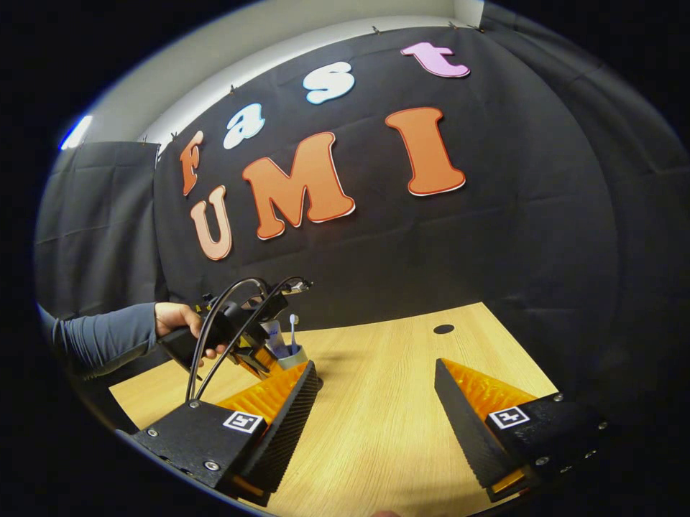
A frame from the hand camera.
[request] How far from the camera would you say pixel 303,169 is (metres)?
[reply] 0.66
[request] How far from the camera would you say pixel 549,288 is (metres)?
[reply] 0.48
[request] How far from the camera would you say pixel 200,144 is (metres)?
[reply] 0.82
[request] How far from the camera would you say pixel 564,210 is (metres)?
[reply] 0.42
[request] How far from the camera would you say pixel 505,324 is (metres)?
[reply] 0.56
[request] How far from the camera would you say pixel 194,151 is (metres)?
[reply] 0.84
